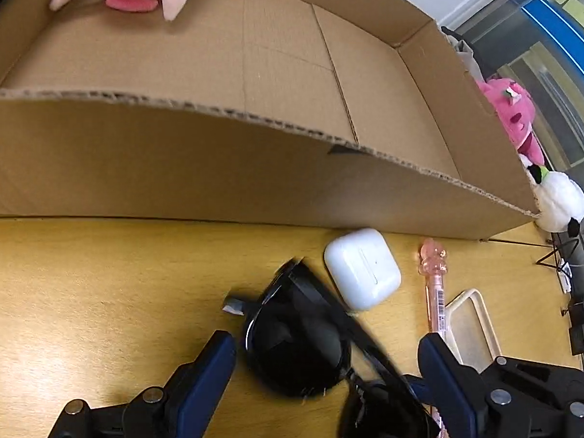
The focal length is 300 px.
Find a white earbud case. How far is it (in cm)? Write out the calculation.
Pixel: (364, 268)
Edge pixels: (344, 235), (381, 302)
Size in pixels = √((381 − 344)² + (302 − 235)²) = 77 px
True size ≈ 4.1 cm
Distance = focal length × true size / size in pixels = 300 × 4.1 / 77 = 16.0 cm
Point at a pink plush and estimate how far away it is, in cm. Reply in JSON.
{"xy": [513, 112], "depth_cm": 43.6}
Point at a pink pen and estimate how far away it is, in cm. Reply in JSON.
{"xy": [435, 287], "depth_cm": 20.7}
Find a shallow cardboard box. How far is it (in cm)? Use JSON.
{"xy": [228, 171], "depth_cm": 9.2}
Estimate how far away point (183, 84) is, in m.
0.139
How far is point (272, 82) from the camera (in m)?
0.184
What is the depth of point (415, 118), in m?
0.299
